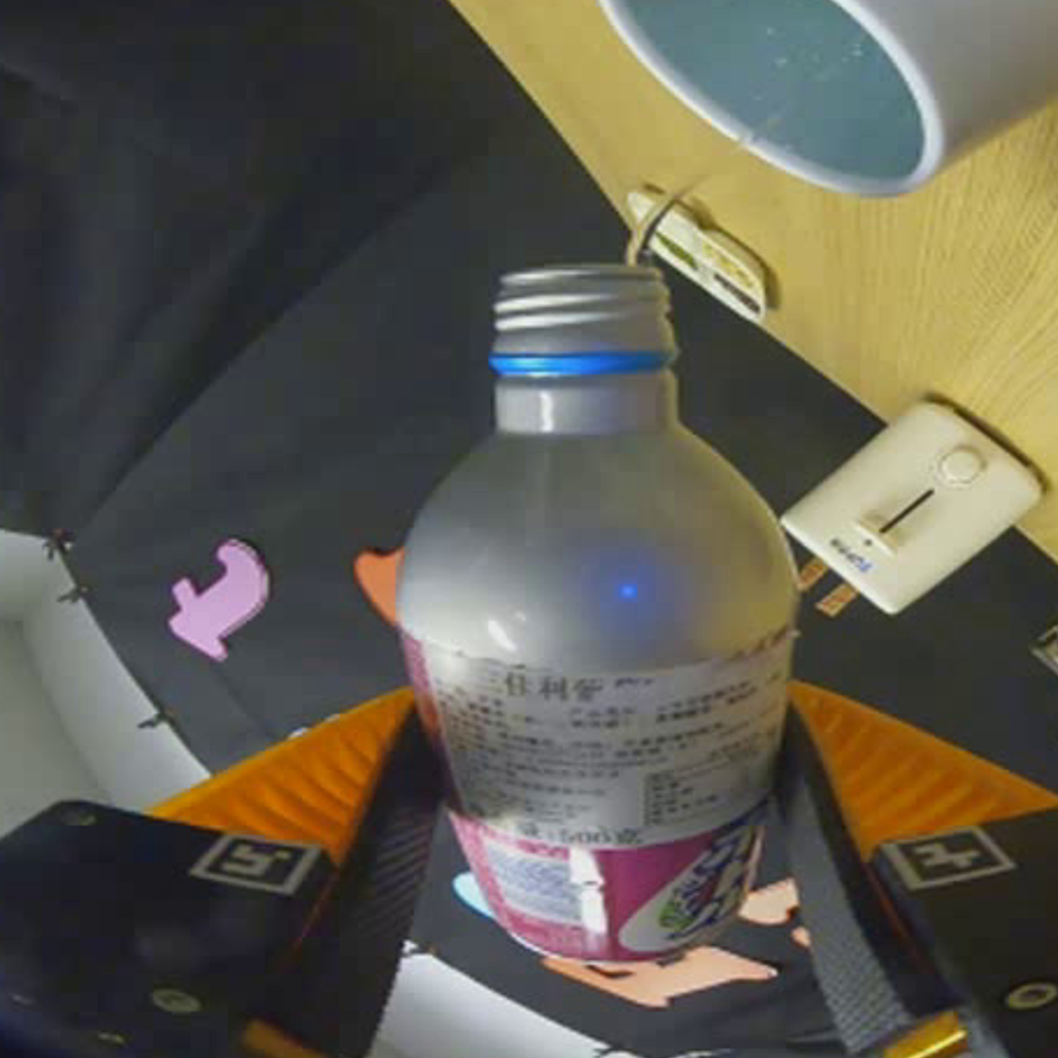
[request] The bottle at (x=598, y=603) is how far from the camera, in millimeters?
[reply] 96mm.
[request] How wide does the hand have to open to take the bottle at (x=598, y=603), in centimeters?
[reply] 5.9cm.
